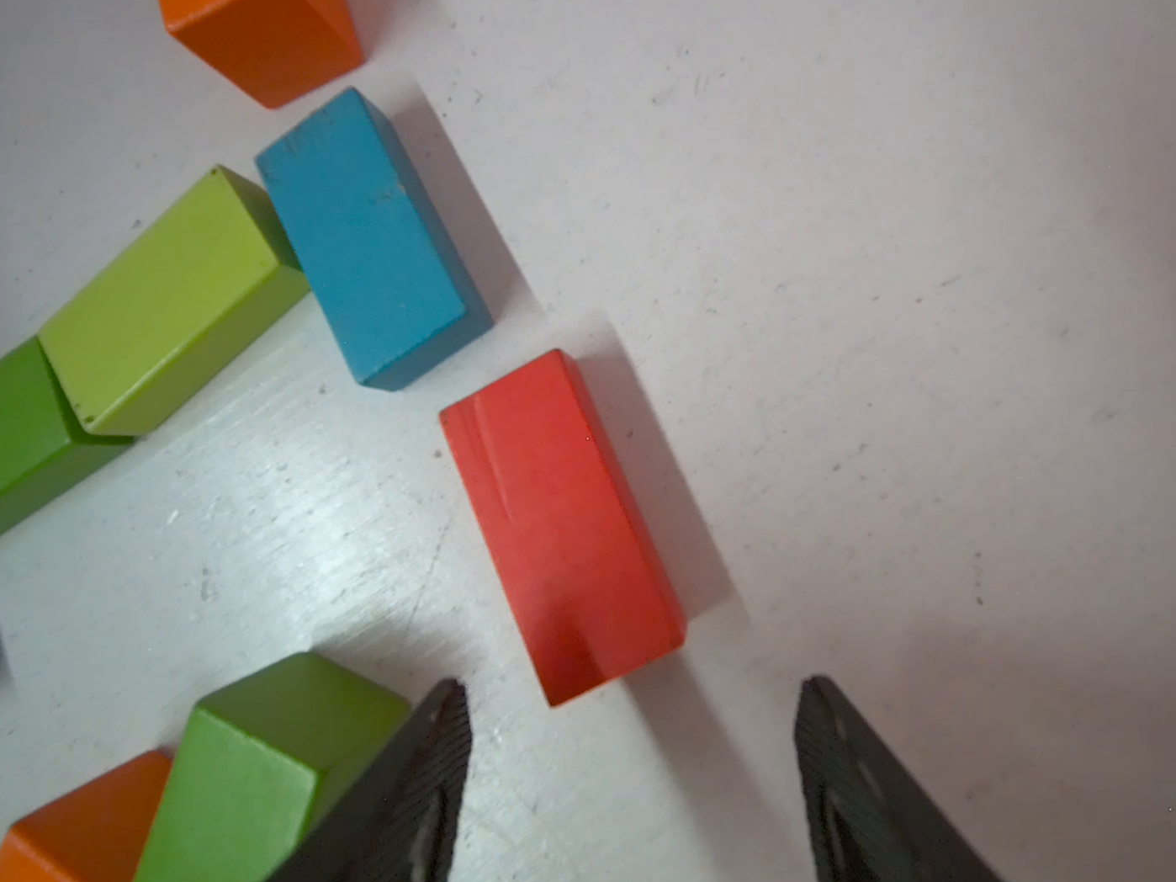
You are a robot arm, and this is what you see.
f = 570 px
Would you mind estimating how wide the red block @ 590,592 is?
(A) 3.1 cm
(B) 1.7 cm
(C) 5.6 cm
(A) 3.1 cm
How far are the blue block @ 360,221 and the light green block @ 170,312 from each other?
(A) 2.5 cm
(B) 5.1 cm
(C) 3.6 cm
(B) 5.1 cm
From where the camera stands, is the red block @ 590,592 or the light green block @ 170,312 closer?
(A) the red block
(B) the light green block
(A) the red block
